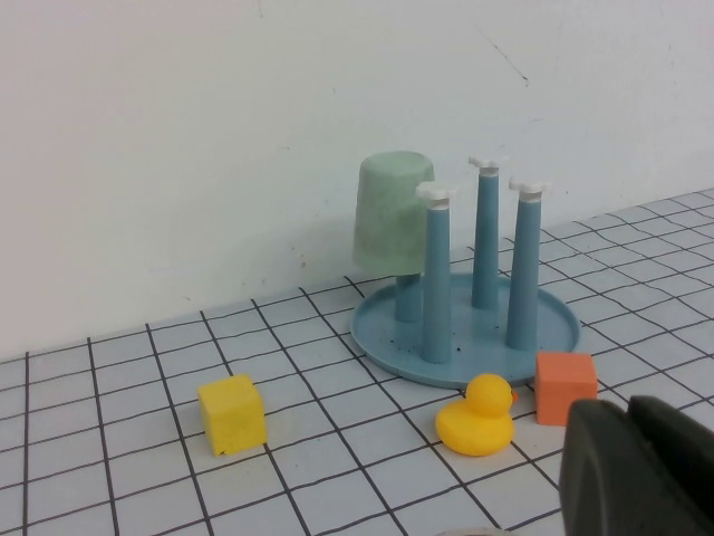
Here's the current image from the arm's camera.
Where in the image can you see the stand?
column 558, row 326
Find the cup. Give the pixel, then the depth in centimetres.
column 391, row 223, 54 cm
